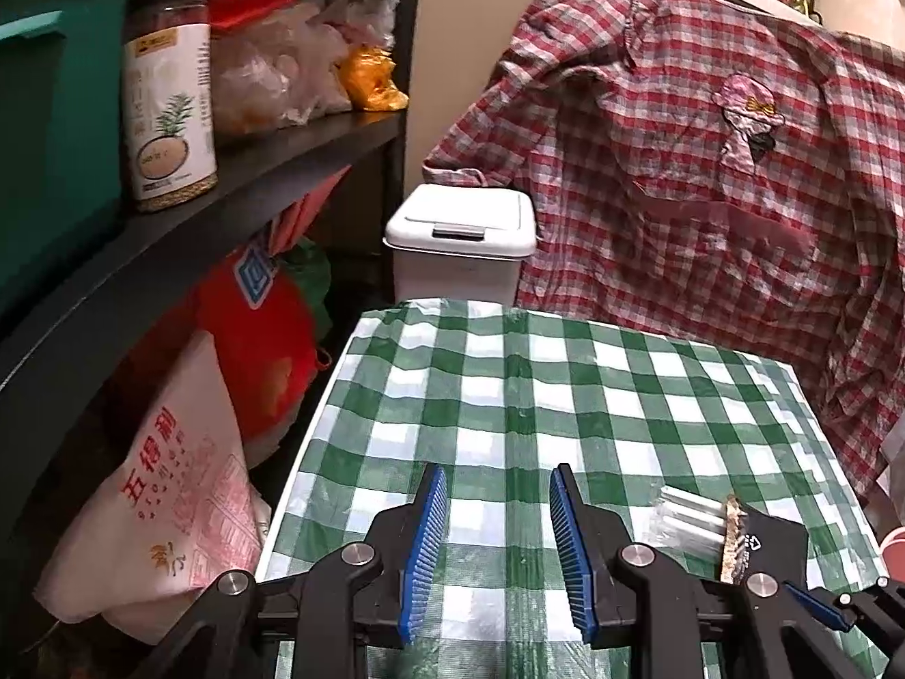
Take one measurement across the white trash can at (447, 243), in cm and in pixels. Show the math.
Physical size ~ 19.1 cm
Opposite edges: (384, 241), (535, 247)
Size in pixels = sqrt((535 - 384)**2 + (247 - 241)**2) = 151 px
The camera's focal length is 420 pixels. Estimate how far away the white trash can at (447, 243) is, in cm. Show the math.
Depth = focal length * physical size / size in pixels = 420 * 19.1 / 151 = 53.1 cm
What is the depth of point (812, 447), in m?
0.313
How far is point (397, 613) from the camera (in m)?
0.066
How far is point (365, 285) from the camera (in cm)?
74.7
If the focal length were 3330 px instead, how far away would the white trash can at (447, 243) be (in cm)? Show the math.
Depth = focal length * physical size / size in pixels = 3330 * 19.1 / 151 = 421.2 cm
